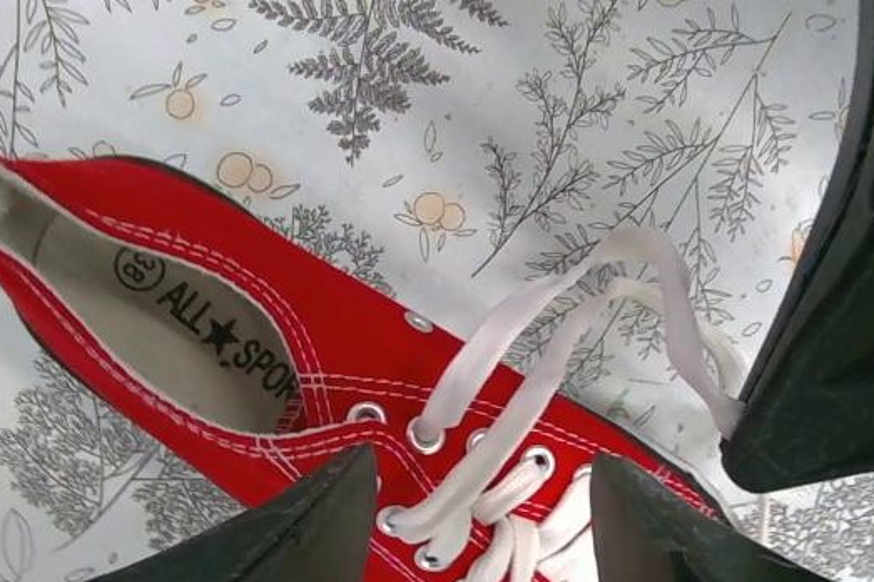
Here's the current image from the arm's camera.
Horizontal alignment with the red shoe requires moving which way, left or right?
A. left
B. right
A.
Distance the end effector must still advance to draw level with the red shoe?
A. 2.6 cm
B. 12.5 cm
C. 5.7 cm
C.
